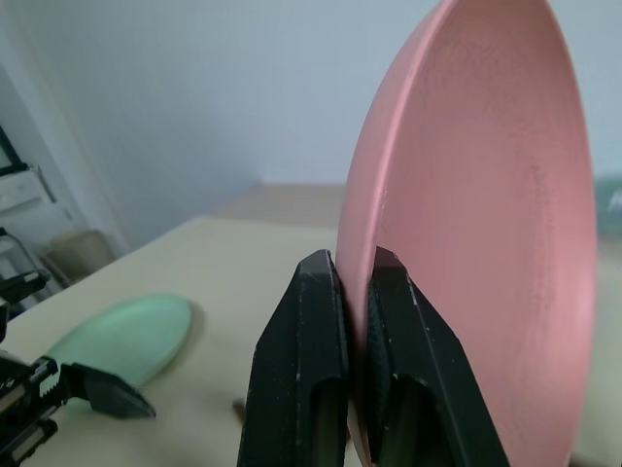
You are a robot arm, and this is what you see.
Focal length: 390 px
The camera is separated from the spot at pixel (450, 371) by 6.1 centimeters.
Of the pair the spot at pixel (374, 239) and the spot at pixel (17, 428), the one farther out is the spot at pixel (17, 428).
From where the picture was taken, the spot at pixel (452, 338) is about 6.4 centimeters away.
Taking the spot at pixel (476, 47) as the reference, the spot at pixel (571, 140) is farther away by 5.1 centimeters.
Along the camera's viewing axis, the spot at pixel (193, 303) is 54.6 centimeters out.
